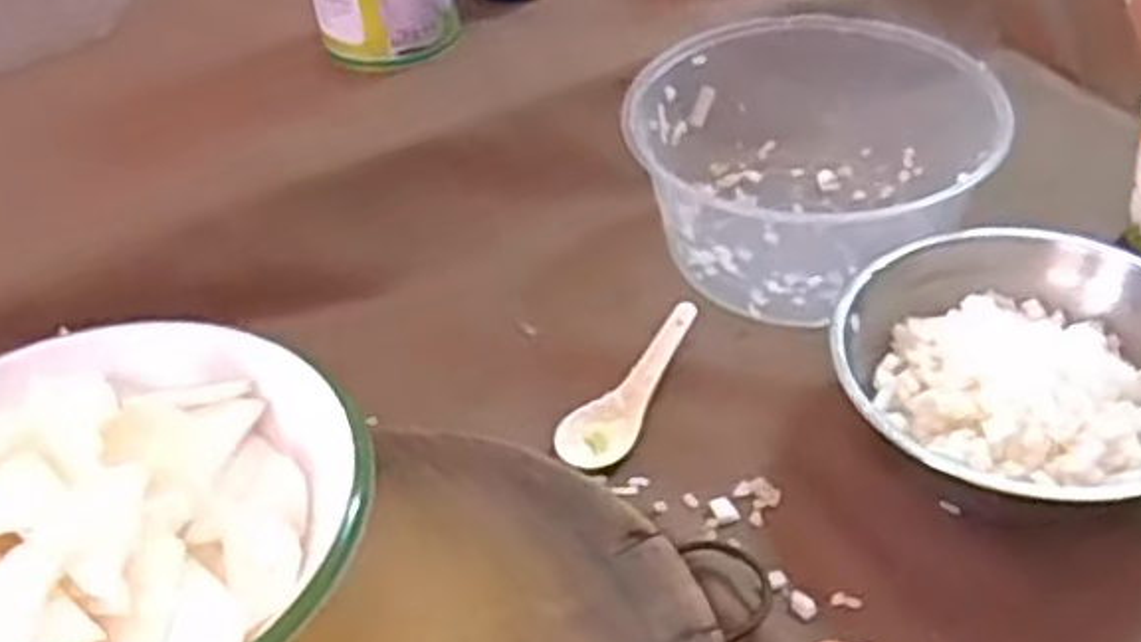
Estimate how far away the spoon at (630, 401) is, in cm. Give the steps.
Opposite edges: (555, 454), (698, 311)
True size parallel to the image plane ≈ 11.7 cm
Apparent size = √((698 − 555)² + (454 − 311)²) = 202 px
Focal length ≈ 1190 px
Depth = focal length × true size / apparent size = 1190 × 11.7 / 202 = 68.9 cm
